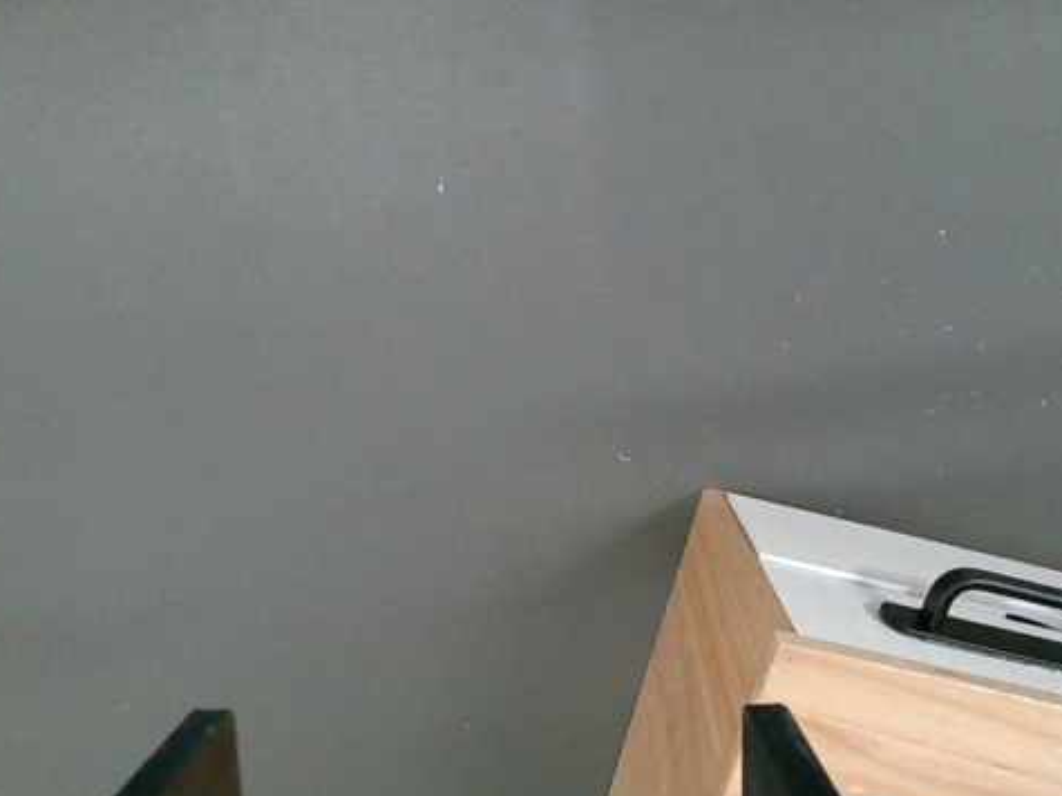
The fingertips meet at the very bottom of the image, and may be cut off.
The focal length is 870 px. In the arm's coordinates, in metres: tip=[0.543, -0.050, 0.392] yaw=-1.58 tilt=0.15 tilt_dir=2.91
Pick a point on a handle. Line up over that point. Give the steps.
Handle: pixel (926, 622)
Spot straight below the gripper: (551, 392)
Offset right in the image ≈ 0.182 m
Offset up in the image ≈ -0.084 m
Image right, in the arm's axes = (cos(yaw), sin(yaw)) = (cos(-1.58), sin(-1.58)) = (-0.009, -1.000)
Image up, in the arm's axes = (-sin(yaw), cos(yaw)) = (1.000, -0.009)
Move = offset right * image right + offset up * image up = 0.182 * (-0.009, -1.000) + (-0.084) * (1.000, -0.009) = (-0.086, -0.181) m
Goal = tip + move = (0.543, -0.050) + (-0.086, -0.181) = (0.457, -0.231) m
Length of the move = sqrt((-0.086)^2 + (-0.181)^2) = 0.200 m
Lined up before the move (within 0.02 m)? 0.200 >= 0.02, so no
